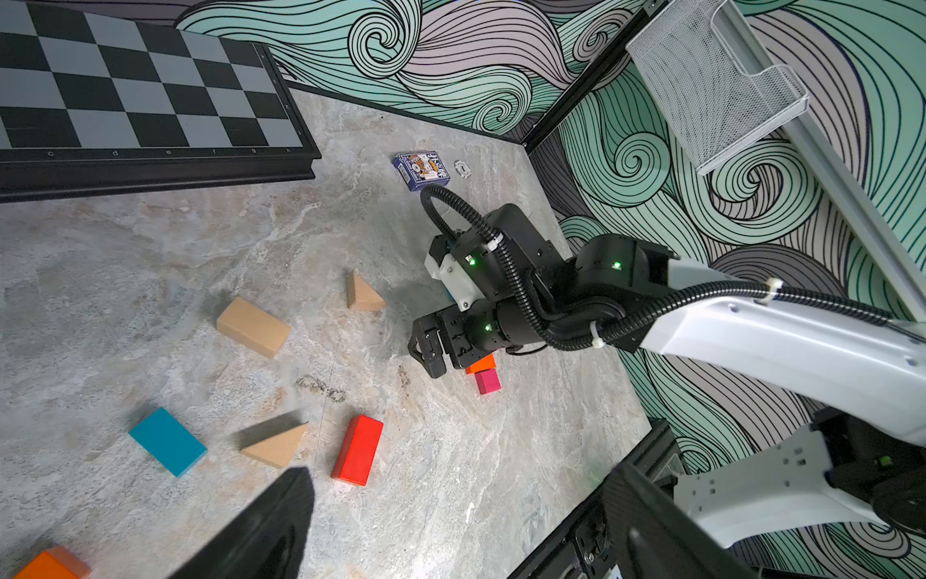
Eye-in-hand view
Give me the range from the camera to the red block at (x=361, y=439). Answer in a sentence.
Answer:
From where the picture was taken, the red block at (x=361, y=439) is about 336 mm away.
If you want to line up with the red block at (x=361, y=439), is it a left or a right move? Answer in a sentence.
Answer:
In this image, the red block at (x=361, y=439) sits on the gripper's left.
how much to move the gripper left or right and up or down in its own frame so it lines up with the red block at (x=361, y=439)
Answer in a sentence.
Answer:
To center the red block at (x=361, y=439) on the tool axis, the gripper moves 98 mm to the left and 188 mm down.
